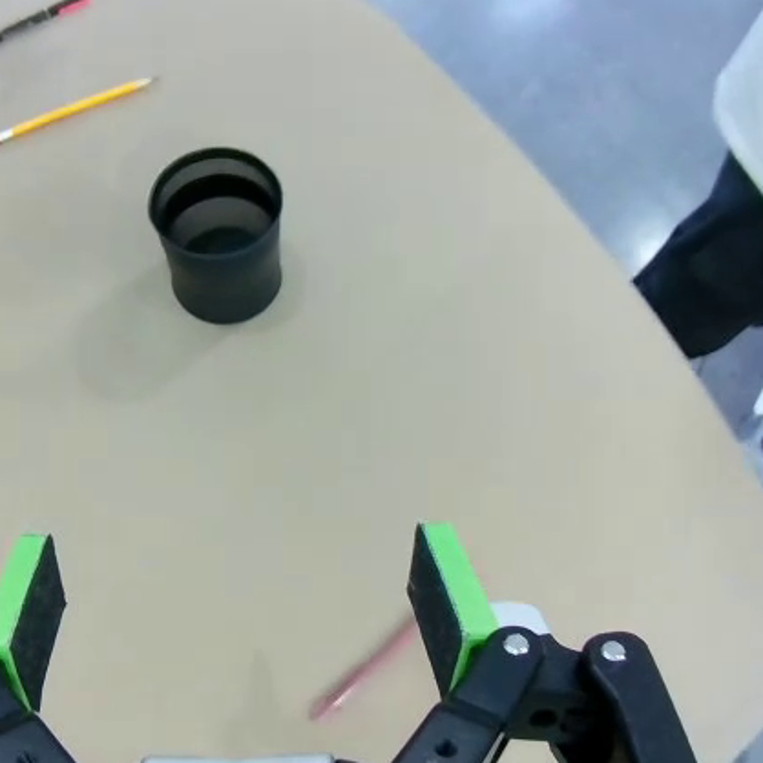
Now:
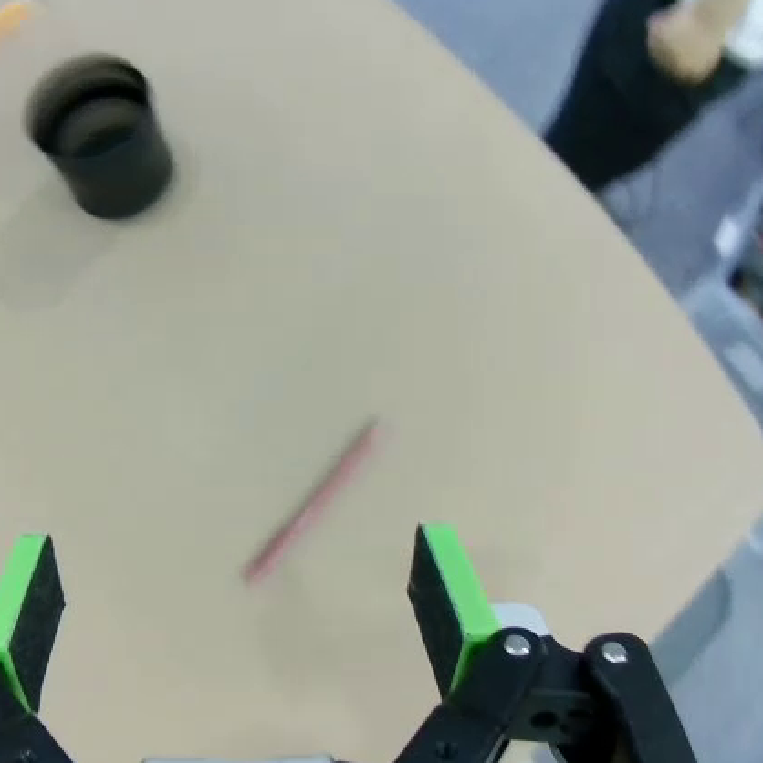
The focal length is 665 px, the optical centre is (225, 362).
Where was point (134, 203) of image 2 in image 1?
[239, 310]
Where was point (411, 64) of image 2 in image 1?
[521, 206]
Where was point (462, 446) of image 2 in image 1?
[542, 594]
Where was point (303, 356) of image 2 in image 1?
[395, 490]
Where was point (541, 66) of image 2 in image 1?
[602, 219]
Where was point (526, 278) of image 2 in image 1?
[616, 430]
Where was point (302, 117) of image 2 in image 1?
[413, 246]
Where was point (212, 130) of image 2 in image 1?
[323, 247]
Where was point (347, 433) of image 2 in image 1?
hidden
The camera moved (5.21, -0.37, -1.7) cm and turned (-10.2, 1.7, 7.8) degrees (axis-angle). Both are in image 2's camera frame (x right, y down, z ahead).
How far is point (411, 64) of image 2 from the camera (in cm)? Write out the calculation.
Same point in image 1: (521, 206)
Lens distortion: too large to triangulate
Estimated depth ~ 48.8 cm
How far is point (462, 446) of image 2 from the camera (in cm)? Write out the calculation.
Same point in image 1: (542, 594)
Lens distortion: too large to triangulate
Estimated depth ~ 43.2 cm
